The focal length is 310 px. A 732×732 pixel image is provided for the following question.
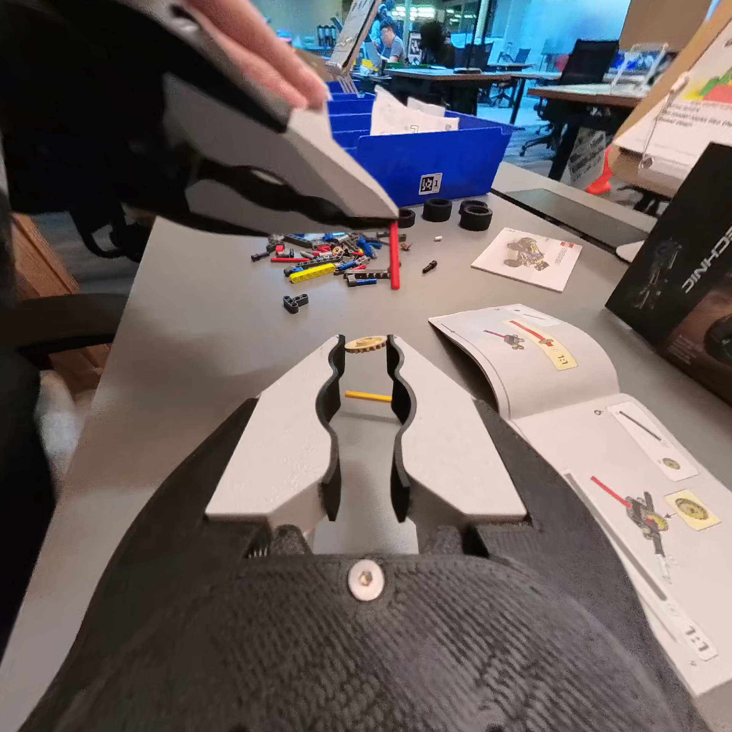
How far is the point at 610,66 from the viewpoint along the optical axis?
3.323 metres

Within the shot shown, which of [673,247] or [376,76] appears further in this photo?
[376,76]

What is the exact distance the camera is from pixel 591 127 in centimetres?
162.5

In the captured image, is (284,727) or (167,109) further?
(167,109)

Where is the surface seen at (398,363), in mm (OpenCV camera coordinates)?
(12, -1, 112)

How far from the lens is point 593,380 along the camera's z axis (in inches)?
9.05

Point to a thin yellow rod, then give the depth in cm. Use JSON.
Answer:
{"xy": [367, 396], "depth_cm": 21.0}

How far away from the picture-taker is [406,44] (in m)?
4.177

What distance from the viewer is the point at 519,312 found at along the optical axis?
299 millimetres

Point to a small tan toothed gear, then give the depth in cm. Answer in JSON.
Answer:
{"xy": [365, 343], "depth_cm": 14.6}

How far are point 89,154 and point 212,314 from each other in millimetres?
185

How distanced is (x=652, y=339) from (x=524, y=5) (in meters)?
6.957

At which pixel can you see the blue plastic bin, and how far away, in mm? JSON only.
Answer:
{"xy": [435, 158], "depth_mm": 484}

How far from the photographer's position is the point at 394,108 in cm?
59.2

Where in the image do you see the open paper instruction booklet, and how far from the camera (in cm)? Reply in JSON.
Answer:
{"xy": [554, 380], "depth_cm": 22.5}

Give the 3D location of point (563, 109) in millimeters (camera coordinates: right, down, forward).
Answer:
(1120, -1458, 1743)

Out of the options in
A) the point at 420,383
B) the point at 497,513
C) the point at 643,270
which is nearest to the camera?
the point at 497,513

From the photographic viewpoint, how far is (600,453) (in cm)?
19.7

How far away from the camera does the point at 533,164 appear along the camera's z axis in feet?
11.034

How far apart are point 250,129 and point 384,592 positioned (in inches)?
5.82

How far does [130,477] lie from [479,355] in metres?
0.246
